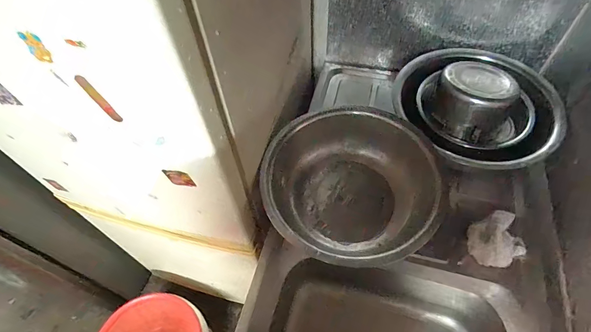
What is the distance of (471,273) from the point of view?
644 millimetres

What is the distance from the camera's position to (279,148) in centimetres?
69.0

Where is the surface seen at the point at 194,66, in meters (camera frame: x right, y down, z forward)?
(-0.108, -0.107, 0.363)

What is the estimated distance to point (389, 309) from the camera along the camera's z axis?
30.53 inches

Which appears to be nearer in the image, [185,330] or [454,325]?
[454,325]

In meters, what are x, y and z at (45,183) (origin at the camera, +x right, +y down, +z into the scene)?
(-0.576, 0.041, 0.782)

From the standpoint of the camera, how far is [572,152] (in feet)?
2.158

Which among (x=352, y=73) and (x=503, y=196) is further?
(x=352, y=73)

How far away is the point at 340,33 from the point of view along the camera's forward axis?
2.964 ft

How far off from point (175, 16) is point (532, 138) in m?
0.729

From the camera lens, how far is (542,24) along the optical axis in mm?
759

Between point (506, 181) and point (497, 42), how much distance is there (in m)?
0.339

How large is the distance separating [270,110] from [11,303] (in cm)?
155.0

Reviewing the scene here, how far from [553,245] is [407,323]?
13.06 inches

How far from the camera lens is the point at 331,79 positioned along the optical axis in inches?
36.97

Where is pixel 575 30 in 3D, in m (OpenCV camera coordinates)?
(0.599, -0.290, 0.728)

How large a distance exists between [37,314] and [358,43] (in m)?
1.613

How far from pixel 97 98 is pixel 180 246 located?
0.830m

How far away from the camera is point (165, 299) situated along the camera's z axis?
3.665ft

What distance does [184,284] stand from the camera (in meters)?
1.439

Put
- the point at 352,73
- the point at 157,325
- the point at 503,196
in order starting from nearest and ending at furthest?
the point at 503,196 → the point at 352,73 → the point at 157,325

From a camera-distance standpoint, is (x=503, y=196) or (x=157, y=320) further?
(x=157, y=320)

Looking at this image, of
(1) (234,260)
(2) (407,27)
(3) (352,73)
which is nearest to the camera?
(2) (407,27)
